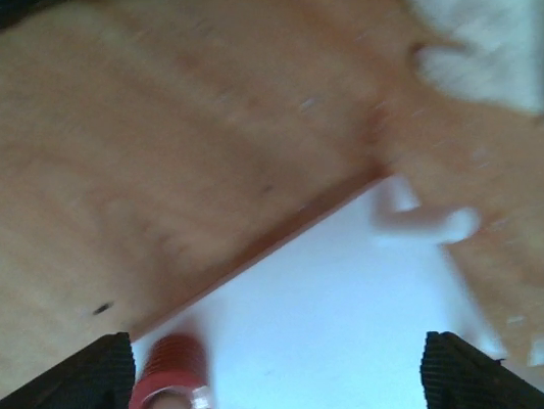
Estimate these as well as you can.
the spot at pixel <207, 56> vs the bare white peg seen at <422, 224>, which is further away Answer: spot at pixel <207, 56>
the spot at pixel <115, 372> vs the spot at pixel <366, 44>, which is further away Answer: spot at pixel <366, 44>
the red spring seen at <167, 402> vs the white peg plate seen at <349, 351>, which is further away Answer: white peg plate
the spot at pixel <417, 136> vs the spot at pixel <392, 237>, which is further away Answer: spot at pixel <417, 136>
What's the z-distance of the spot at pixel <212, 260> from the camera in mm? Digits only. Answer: 198
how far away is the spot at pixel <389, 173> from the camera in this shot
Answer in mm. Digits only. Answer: 219
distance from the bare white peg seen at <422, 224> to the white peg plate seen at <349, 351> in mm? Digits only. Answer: 80
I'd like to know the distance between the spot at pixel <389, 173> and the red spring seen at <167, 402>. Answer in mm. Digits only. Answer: 156
